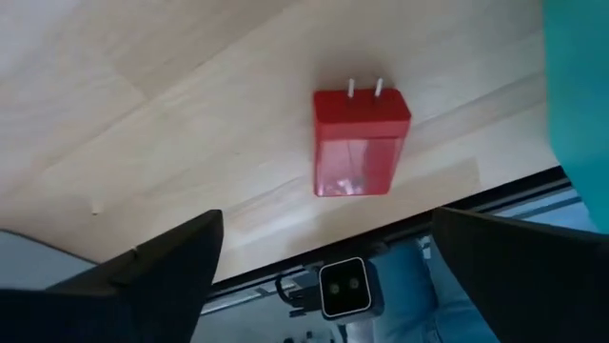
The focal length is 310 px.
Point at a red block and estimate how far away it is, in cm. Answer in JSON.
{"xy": [363, 122], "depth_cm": 14.2}
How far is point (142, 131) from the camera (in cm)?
17.4
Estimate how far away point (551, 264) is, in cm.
6.3
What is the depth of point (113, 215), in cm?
22.9
